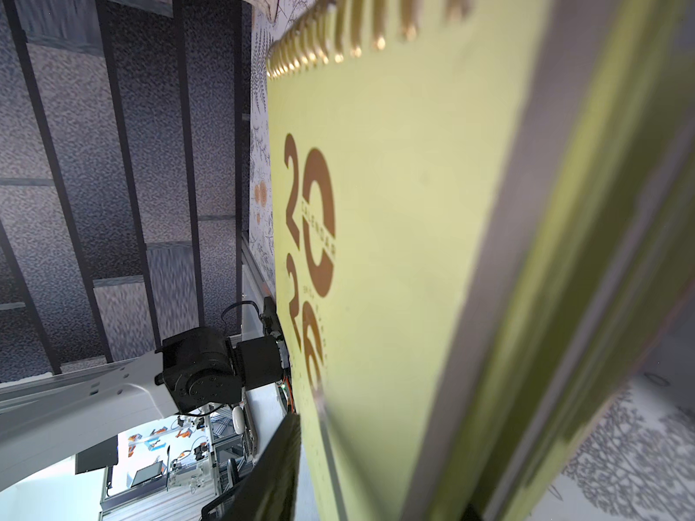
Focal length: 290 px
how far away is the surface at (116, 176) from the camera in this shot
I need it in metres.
0.483 m.
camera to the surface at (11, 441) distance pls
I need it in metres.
0.262 m.
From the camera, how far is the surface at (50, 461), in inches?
11.3 in.
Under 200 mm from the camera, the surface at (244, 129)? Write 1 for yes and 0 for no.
0
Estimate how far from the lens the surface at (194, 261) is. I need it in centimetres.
61.9 cm.
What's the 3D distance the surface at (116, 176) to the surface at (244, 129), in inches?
8.9 in.
